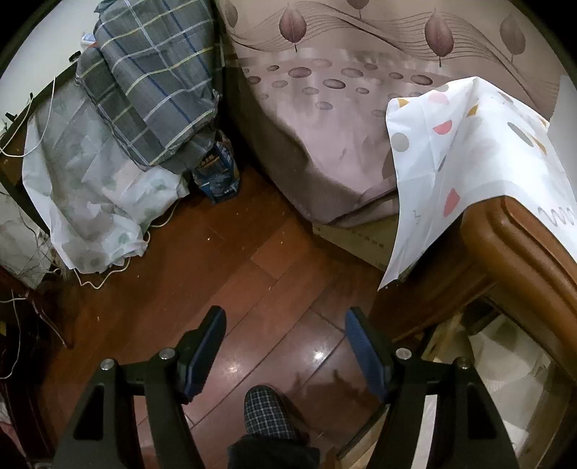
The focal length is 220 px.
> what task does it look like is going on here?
Possibly picking up a slipper
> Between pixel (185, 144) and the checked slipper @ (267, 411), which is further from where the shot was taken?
Pixel (185, 144)
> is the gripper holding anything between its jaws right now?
No, the jaws are open and empty.
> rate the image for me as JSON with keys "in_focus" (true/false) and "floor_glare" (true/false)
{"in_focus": true, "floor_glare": true}
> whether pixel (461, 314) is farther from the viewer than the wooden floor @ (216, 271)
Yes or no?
No
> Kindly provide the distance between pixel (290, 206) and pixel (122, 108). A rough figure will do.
67 centimetres
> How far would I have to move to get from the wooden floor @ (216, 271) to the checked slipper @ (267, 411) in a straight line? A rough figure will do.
42 centimetres
